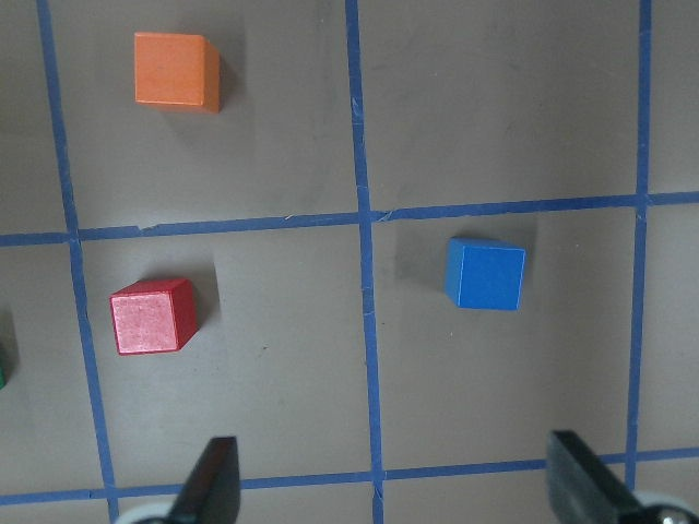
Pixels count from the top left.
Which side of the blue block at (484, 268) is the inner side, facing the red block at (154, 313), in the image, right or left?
left
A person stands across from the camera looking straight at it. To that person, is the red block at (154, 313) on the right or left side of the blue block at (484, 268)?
right
